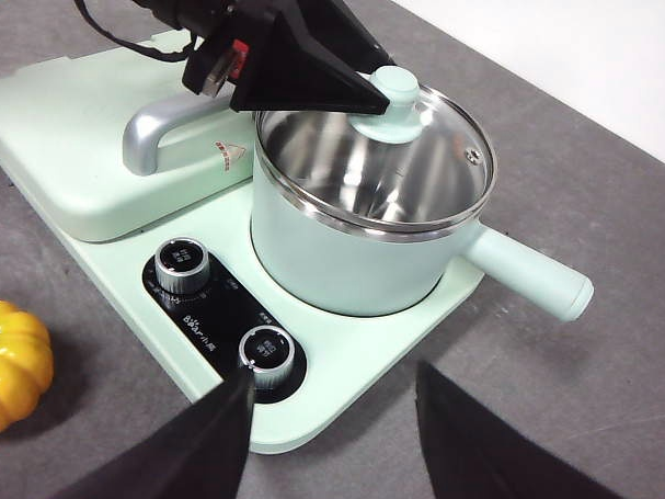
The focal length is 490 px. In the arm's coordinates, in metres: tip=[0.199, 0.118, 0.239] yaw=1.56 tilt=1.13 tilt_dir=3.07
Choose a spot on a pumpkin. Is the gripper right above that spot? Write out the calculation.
Pumpkin: at (9, 366)
Going straight down, the gripper lands: below the picture
Error right in the picture ≈ -0.163 m
Error up in the picture ≈ 0.086 m
Picture right, in the arm's axes = (cos(yaw), sin(yaw)) = (cos(1.56), sin(1.56)) = (0.011, 1.000)
Picture up, in the arm's axes = (-sin(yaw), cos(yaw)) = (-1.000, 0.011)
Move = error right * picture right + error up * picture up = -0.163 * (0.011, 1.000) + 0.086 * (-1.000, 0.011) = (-0.088, -0.162) m
Target = tip + move = (0.199, 0.118) + (-0.088, -0.162) = (0.111, -0.044) m
Distance to move = sqrt((-0.088)^2 + (-0.162)^2) = 0.184 m
Lined up (within 0.02 m)? 0.184 >= 0.02, so no
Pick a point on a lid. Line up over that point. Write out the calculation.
Lid: at (440, 137)
Going straight down, the gripper lands: below the picture
Error right in the picture ≈ 0.082 m
Error up in the picture ≈ 0.231 m
Picture right, in the arm's axes = (cos(yaw), sin(yaw)) = (cos(1.56), sin(1.56)) = (0.011, 1.000)
Picture up, in the arm's axes = (-sin(yaw), cos(yaw)) = (-1.000, 0.011)
Move = error right * picture right + error up * picture up = 0.082 * (0.011, 1.000) + 0.231 * (-1.000, 0.011) = (-0.230, 0.085) m
Target = tip + move = (0.199, 0.118) + (-0.230, 0.085) = (-0.031, 0.203) m
Distance to move = sqrt((-0.230)^2 + 0.085^2) = 0.245 m
Already lined up (within 0.02 m)? 0.245 >= 0.02, so no
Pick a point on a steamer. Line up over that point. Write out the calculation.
Steamer: at (347, 252)
Going straight down, the gripper lands: below the picture
Error right in the picture ≈ 0.021 m
Error up in the picture ≈ 0.137 m
Picture right, in the arm's axes = (cos(yaw), sin(yaw)) = (cos(1.56), sin(1.56)) = (0.011, 1.000)
Picture up, in the arm's axes = (-sin(yaw), cos(yaw)) = (-1.000, 0.011)
Move = error right * picture right + error up * picture up = 0.021 * (0.011, 1.000) + 0.137 * (-1.000, 0.011) = (-0.137, 0.023) m
Target = tip + move = (0.199, 0.118) + (-0.137, 0.023) = (0.062, 0.141) m
Distance to move = sqrt((-0.137)^2 + 0.023^2) = 0.139 m
Already lined up (within 0.02 m)? 0.139 >= 0.02, so no
